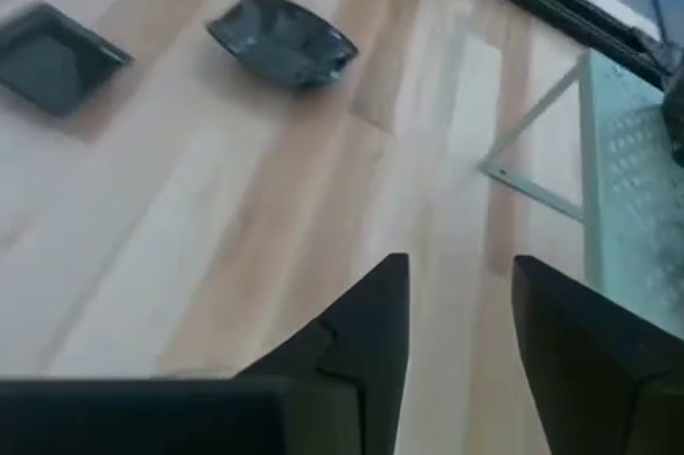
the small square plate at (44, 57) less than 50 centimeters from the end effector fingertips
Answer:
yes
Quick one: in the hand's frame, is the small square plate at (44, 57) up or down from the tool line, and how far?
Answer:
up by 2.5 centimeters
